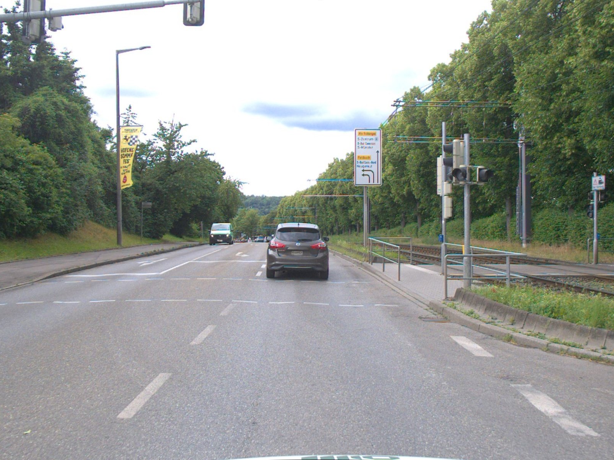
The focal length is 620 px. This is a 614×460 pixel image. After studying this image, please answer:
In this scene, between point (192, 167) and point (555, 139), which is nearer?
point (555, 139)

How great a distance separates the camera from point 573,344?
316 inches

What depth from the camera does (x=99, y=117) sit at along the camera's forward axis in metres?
40.3

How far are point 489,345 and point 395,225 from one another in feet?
234

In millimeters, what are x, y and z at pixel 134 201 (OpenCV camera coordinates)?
(-12498, -1952, 45116)

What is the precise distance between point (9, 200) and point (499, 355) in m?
20.7

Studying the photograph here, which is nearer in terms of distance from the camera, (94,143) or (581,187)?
(581,187)

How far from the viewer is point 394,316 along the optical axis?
11.0m

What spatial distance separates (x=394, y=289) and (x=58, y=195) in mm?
18098

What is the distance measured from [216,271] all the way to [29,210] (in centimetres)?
909

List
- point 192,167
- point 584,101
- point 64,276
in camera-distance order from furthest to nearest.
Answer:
1. point 192,167
2. point 584,101
3. point 64,276

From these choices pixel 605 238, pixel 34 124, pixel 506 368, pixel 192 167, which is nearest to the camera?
pixel 506 368

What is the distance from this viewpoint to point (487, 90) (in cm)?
3836

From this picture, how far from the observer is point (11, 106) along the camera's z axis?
105ft

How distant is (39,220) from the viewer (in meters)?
25.3

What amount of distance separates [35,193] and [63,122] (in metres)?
7.75

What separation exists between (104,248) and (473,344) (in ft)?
88.9

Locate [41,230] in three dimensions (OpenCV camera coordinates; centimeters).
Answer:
(-1163, 0, 2733)

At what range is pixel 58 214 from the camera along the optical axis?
26570 millimetres

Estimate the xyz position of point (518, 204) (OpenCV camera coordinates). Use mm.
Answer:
(12134, -1388, 35375)

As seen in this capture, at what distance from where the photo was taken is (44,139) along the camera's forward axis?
3173 centimetres

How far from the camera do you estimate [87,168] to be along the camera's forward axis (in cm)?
3634

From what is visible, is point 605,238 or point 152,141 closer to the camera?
point 605,238
